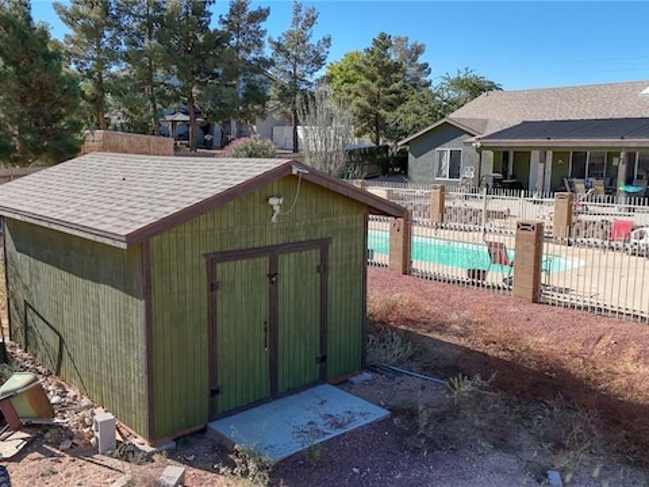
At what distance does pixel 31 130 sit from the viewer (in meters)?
20.3

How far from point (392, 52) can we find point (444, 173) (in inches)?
1349

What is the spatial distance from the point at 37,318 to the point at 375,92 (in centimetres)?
3524

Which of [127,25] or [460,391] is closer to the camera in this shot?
[460,391]

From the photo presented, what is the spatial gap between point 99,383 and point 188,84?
28.1 m

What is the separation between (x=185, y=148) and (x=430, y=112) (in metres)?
15.6

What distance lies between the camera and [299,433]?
6.06 m

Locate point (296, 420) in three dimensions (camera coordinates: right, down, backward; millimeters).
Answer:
(-293, 1847, -6342)

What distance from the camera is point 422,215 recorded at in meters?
19.9

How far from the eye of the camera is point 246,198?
6311 mm

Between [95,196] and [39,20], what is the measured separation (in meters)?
17.5

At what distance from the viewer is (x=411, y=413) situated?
22.2ft

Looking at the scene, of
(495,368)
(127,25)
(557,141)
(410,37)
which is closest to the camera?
(495,368)

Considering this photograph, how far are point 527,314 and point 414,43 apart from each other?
54761mm

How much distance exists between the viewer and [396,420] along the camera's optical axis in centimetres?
657

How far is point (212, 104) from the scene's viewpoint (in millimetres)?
32944

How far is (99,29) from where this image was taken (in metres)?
30.0

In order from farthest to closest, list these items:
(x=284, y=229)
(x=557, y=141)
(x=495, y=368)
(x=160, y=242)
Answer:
(x=557, y=141) > (x=495, y=368) > (x=284, y=229) > (x=160, y=242)

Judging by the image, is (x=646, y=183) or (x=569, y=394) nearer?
(x=569, y=394)

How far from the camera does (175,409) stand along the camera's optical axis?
233 inches

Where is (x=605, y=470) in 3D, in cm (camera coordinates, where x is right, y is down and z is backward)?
(261, 211, -584)

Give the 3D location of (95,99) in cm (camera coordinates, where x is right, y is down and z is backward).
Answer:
(-1164, -732, -3011)
